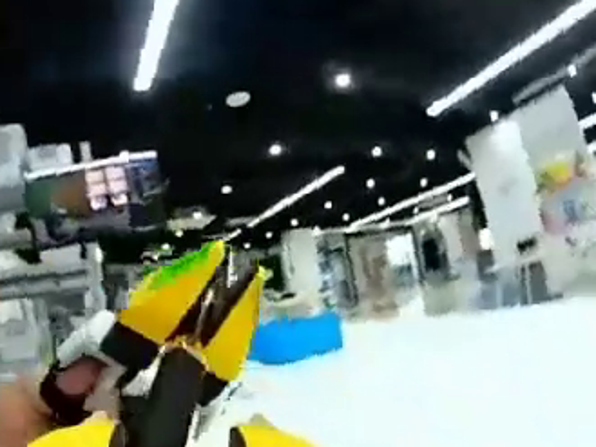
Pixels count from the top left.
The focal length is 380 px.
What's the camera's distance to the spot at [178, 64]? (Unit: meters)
2.91 m.

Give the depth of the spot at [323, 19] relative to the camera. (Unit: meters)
Roughly 2.78 m from the viewpoint.

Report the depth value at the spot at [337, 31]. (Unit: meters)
Approximately 2.96 m.

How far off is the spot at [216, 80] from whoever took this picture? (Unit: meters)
Looks like 3.24 m.

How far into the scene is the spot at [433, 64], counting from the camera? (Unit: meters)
Its depth is about 3.56 m.

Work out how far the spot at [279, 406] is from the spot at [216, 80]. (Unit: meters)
Around 3.22 m.

